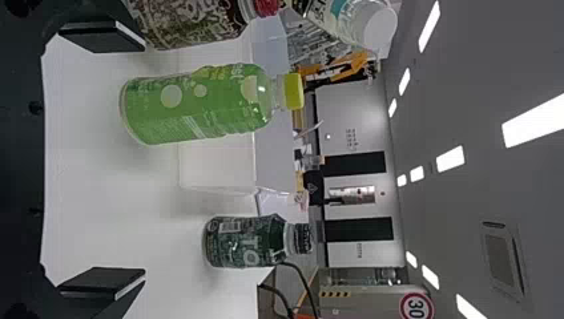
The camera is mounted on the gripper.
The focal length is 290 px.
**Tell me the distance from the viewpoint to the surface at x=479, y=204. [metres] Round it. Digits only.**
3.9

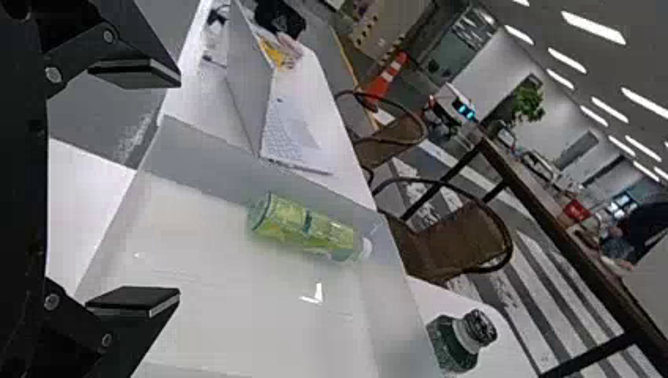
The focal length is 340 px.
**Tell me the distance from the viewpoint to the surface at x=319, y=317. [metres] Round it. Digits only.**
0.4

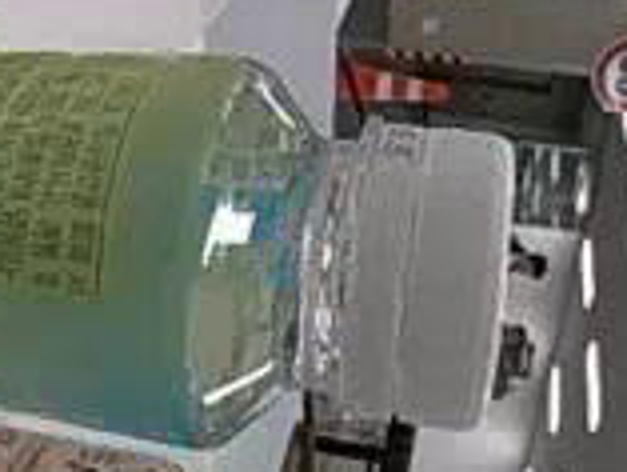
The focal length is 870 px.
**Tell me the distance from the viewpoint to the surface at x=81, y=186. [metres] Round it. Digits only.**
0.1

